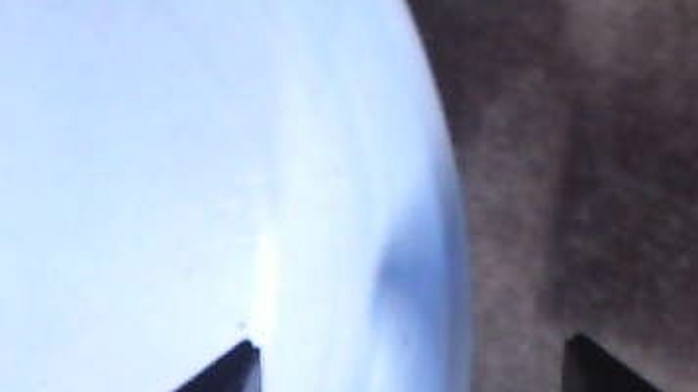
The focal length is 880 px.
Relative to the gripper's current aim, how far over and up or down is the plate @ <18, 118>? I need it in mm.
72 mm to the left, then 20 mm up
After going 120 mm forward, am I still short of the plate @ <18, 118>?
No
